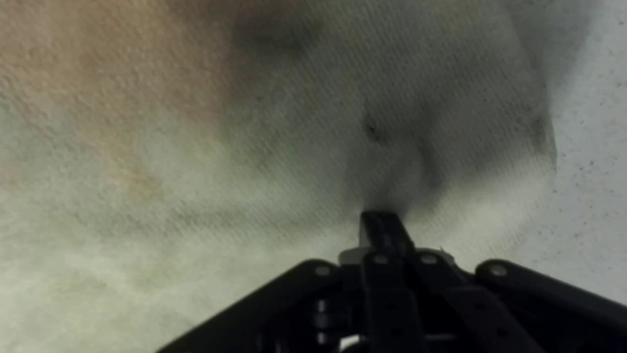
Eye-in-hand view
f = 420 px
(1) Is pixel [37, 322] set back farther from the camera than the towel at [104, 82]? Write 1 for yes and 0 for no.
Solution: 1
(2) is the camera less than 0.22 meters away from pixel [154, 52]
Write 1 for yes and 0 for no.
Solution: 1
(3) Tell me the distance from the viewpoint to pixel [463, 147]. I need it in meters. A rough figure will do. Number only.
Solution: 0.16
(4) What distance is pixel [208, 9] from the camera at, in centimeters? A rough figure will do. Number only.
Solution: 12
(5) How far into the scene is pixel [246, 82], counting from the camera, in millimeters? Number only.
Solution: 132
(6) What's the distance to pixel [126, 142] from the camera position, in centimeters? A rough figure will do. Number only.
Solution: 13
